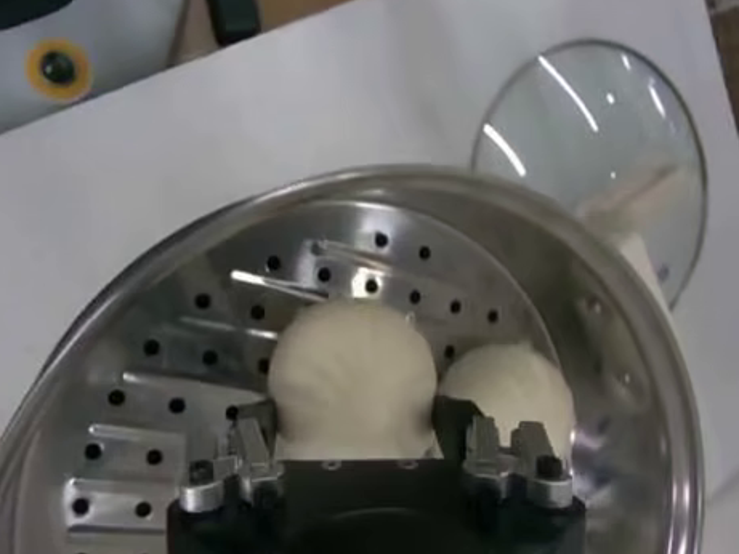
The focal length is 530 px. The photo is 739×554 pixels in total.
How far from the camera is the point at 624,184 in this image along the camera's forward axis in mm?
486

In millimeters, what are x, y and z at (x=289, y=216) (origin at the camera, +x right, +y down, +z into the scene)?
(-36, -27, 236)

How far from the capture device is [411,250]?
266 mm

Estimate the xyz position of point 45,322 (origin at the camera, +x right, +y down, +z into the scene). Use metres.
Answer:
(-0.208, 0.029, 0.323)

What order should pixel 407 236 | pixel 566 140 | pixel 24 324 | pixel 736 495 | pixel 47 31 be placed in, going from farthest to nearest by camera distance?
pixel 47 31
pixel 736 495
pixel 566 140
pixel 24 324
pixel 407 236

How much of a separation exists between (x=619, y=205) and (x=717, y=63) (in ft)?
0.84

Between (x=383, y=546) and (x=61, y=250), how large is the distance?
0.972ft

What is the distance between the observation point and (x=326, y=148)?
1.328 ft

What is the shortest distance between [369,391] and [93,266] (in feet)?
0.73

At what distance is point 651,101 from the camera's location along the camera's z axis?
541 millimetres

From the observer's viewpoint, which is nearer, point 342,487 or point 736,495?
point 342,487

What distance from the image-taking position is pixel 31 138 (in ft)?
1.04

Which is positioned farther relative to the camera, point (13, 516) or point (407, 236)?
point (407, 236)

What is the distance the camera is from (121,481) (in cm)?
21.1

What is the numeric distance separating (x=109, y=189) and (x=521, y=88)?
35.4cm

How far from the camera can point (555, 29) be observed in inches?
19.42

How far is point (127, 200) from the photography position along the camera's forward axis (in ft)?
1.13

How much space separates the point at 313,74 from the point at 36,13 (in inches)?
23.16

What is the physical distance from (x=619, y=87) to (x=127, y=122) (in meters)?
0.45

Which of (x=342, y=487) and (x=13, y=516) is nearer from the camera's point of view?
(x=342, y=487)

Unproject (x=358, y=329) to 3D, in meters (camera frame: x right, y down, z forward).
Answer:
(-0.005, 0.022, 0.227)

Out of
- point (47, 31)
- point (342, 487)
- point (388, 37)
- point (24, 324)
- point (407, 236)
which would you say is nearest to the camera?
point (342, 487)

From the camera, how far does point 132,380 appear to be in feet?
0.69
